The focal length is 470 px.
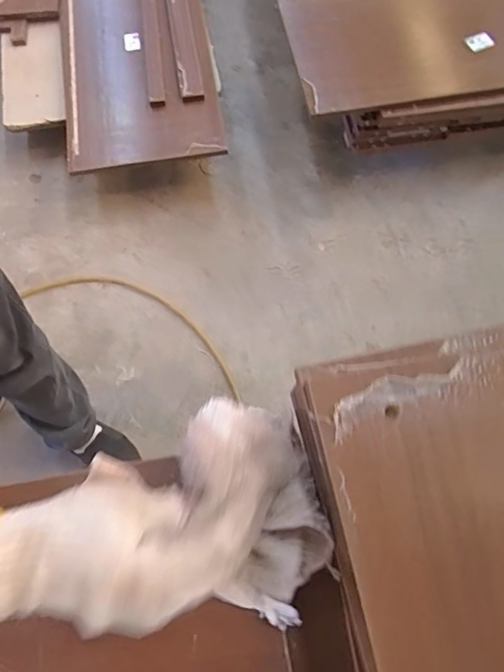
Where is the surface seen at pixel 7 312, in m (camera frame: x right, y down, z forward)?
(-0.367, -0.037, 0.685)

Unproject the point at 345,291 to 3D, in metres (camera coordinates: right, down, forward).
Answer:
(0.230, -0.115, 1.169)

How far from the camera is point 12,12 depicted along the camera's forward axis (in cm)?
122.2

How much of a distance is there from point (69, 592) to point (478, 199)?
4.456 feet

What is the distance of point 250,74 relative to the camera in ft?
4.534

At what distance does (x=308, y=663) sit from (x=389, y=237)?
3.482ft

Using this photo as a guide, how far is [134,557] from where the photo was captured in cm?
27.3

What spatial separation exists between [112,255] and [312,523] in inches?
39.52

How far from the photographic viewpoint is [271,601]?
34.7 centimetres

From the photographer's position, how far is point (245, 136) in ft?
4.285

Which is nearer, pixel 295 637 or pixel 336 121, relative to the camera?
pixel 295 637

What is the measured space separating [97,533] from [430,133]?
1222 millimetres

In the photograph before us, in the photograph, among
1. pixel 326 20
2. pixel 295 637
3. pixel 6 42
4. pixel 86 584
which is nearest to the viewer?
pixel 86 584

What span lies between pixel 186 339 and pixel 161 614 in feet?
2.863

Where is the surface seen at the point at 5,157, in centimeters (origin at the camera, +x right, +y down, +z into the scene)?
(-68.9, -50.1, 125.3)

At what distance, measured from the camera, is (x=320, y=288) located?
3.843 feet

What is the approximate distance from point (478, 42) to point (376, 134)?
316 millimetres

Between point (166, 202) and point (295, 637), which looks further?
point (166, 202)

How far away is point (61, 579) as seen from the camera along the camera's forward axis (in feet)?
0.876

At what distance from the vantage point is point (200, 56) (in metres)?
1.177

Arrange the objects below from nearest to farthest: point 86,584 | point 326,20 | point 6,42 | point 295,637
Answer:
point 86,584, point 295,637, point 326,20, point 6,42

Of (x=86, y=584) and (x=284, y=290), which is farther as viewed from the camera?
(x=284, y=290)

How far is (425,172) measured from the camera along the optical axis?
1288 millimetres
